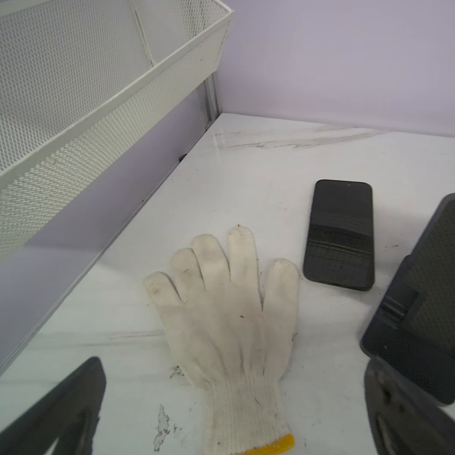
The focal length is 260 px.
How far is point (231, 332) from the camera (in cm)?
24.5
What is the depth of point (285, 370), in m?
0.23
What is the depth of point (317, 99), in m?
0.48
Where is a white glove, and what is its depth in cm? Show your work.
Pixel: (225, 337)
Edges: (178, 366), (297, 325)
Apparent size = √((297 − 178)² + (366 − 325)²) = 126 px
Physical size ≈ 11.4 cm
Distance from the camera = focal length × physical size / apparent size = 260 × 11.4 / 126 = 23.5 cm
